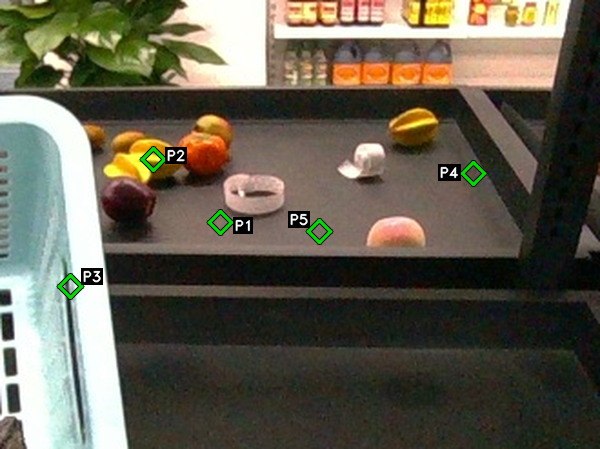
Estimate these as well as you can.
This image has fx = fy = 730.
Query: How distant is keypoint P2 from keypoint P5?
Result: 34 centimeters
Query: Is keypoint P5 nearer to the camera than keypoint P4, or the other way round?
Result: keypoint P5
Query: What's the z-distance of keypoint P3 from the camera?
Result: 35 centimeters
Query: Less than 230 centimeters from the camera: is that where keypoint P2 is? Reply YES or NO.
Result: YES
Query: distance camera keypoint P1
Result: 113 centimeters
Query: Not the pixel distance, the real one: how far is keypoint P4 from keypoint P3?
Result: 107 centimeters
